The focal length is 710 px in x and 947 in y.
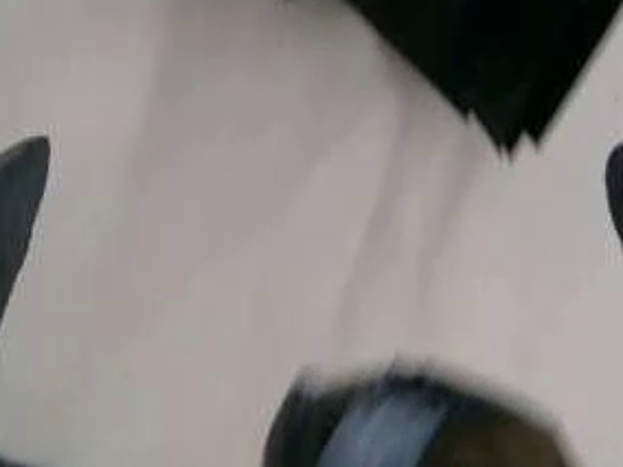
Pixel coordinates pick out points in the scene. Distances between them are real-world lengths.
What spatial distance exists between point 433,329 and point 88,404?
28.0 centimetres

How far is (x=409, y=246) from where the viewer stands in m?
0.560

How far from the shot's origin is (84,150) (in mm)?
452

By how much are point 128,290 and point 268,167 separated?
0.396ft

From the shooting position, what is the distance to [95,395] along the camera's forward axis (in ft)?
1.754

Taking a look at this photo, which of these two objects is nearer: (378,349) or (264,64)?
(264,64)

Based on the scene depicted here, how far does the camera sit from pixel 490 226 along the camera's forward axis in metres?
0.572

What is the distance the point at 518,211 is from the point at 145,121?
0.299 m

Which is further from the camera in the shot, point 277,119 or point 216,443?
point 216,443

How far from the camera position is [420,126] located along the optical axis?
0.520m

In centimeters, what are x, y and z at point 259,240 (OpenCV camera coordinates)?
(-3.8, 0.3, 52.0)

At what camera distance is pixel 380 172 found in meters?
0.525

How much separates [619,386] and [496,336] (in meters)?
0.151

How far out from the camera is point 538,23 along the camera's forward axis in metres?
0.455

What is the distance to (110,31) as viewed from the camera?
42.5cm

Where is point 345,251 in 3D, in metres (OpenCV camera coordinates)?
(0.026, 0.009, 0.545)

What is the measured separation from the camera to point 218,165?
48.5 centimetres

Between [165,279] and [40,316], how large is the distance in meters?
0.089

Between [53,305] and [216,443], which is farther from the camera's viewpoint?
[216,443]

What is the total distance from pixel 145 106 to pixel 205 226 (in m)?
0.083

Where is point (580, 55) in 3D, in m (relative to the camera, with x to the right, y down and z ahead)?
(0.172, -0.086, 0.461)
